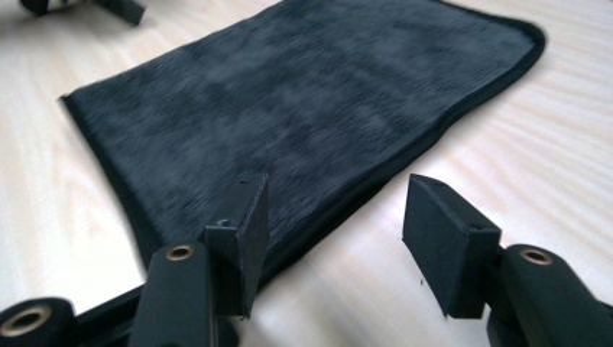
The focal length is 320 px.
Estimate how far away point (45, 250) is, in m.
0.167
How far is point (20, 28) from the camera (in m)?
0.331
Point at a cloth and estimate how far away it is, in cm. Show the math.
Pixel: (304, 93)
Edge pixels: (123, 205), (535, 28)
Apparent size = sqrt((535 - 123)**2 + (205 - 28)**2) = 448 px
Physical size ~ 31.0 cm
Depth = focal length * physical size / apparent size = 320 * 31.0 / 448 = 22.1 cm
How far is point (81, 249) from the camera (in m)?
0.166
